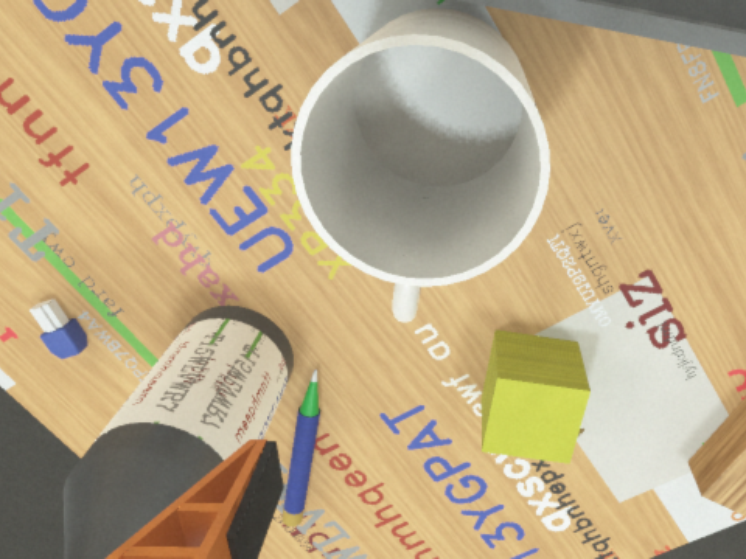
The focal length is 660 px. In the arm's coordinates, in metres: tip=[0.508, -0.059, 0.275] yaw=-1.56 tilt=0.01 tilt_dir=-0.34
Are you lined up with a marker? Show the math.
Marker: at (302, 455)
Going straight down, the gripper lands at: (499, 140)
Offset right in the image ≈ -0.116 m
Offset up in the image ≈ -0.188 m
Image right, in the arm's axes = (cos(yaw), sin(yaw)) = (cos(-1.56), sin(-1.56)) = (0.011, -1.000)
Image up, in the arm's axes = (-sin(yaw), cos(yaw)) = (1.000, 0.011)
Move = offset right · image right + offset up · image up = -0.116 · (0.011, -1.000) + (-0.188) · (1.000, 0.011) = (-0.189, 0.114) m
Target = tip + move = (0.508, -0.059) + (-0.189, 0.114) = (0.319, 0.055) m
Length of the move = √((-0.189)² + 0.114²) = 0.221 m
Lined up (within 0.02 m)? 0.221 ≥ 0.02, so no
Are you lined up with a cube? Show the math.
Cube: at (533, 396)
Going straight down, the gripper lands at: (499, 140)
Offset right in the image ≈ 0.018 m
Offset up in the image ≈ -0.119 m
Image right, in the arm's axes = (cos(yaw), sin(yaw)) = (cos(-1.56), sin(-1.56)) = (0.011, -1.000)
Image up, in the arm's axes = (-sin(yaw), cos(yaw)) = (1.000, 0.011)
Move = offset right · image right + offset up · image up = 0.018 · (0.011, -1.000) + (-0.119) · (1.000, 0.011) = (-0.119, -0.019) m
Target = tip + move = (0.508, -0.059) + (-0.119, -0.019) = (0.389, -0.078) m
Length of the move = √((-0.119)² + (-0.019)²) = 0.121 m
Lined up (within 0.02 m)? 0.121 ≥ 0.02, so no
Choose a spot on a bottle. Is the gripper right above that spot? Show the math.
Bottle: at (176, 426)
Going straight down, the gripper lands at: (499, 140)
Offset right in the image ≈ -0.136 m
Offset up in the image ≈ -0.096 m
Image right, in the arm's axes = (cos(yaw), sin(yaw)) = (cos(-1.56), sin(-1.56)) = (0.011, -1.000)
Image up, in the arm's axes = (-sin(yaw), cos(yaw)) = (1.000, 0.011)
Move = offset right · image right + offset up · image up = -0.136 · (0.011, -1.000) + (-0.096) · (1.000, 0.011) = (-0.097, 0.135) m
Target = tip + move = (0.508, -0.059) + (-0.097, 0.135) = (0.411, 0.076) m
Length of the move = √((-0.097)² + 0.135²) = 0.166 m
Lined up (within 0.02 m)? 0.166 ≥ 0.02, so no
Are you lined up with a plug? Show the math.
Plug: at (59, 329)
Going straight down, the gripper lands at: (499, 140)
Offset right in the image ≈ -0.238 m
Offset up in the image ≈ -0.101 m
Image right, in the arm's axes = (cos(yaw), sin(yaw)) = (cos(-1.56), sin(-1.56)) = (0.011, -1.000)
Image up, in the arm's axes = (-sin(yaw), cos(yaw)) = (1.000, 0.011)
Move = offset right · image right + offset up · image up = -0.238 · (0.011, -1.000) + (-0.101) · (1.000, 0.011) = (-0.104, 0.237) m
Target = tip + move = (0.508, -0.059) + (-0.104, 0.237) = (0.404, 0.178) m
Length of the move = √((-0.104)² + 0.237²) = 0.259 m
Lined up (within 0.02 m)? 0.259 ≥ 0.02, so no
